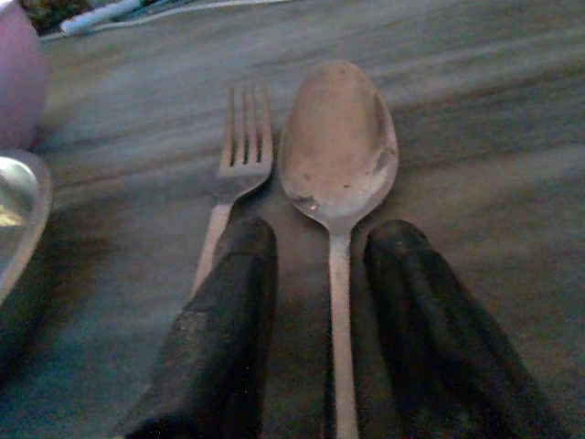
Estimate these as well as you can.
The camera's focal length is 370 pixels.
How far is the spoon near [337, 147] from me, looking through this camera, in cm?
12.8 cm
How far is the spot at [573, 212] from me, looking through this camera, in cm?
9.9 cm
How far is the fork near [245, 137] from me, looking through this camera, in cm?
15.2 cm
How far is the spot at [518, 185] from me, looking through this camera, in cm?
10.8 cm
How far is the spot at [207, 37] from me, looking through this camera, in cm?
26.1 cm
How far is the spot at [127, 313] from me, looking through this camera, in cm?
11.0 cm
